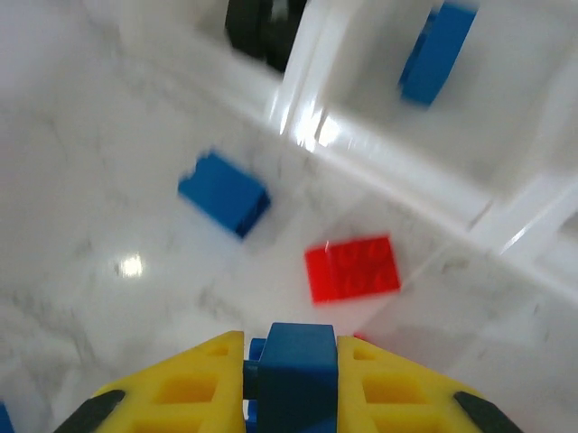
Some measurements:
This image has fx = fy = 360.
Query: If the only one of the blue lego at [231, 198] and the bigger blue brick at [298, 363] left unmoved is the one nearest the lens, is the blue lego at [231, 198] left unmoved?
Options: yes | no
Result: no
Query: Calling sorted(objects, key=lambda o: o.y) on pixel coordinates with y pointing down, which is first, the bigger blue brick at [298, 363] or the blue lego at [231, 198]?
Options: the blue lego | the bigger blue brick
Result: the blue lego
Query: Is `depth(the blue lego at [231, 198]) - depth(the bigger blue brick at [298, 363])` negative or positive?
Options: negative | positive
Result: positive
